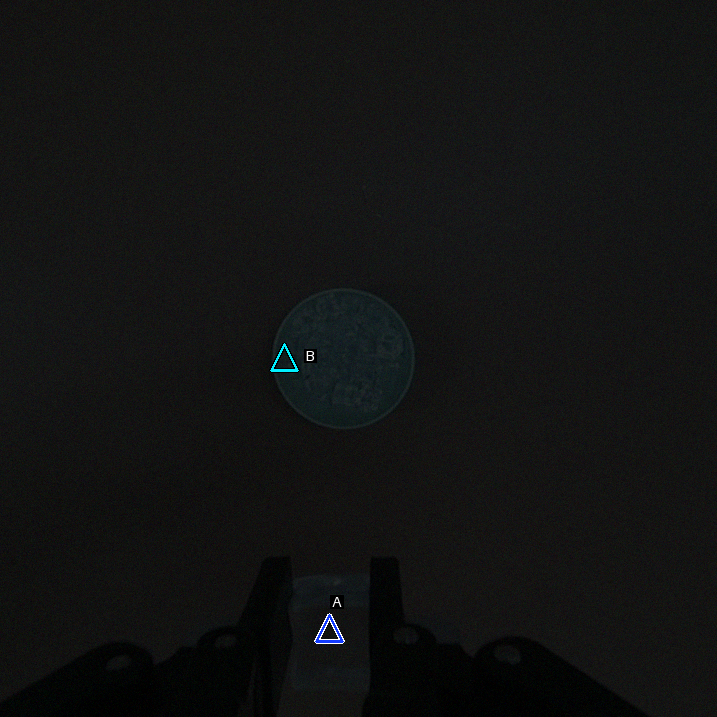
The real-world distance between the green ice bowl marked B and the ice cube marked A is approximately 43 cm.
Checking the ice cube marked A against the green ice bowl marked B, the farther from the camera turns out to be the green ice bowl.
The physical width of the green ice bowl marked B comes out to 14 cm.
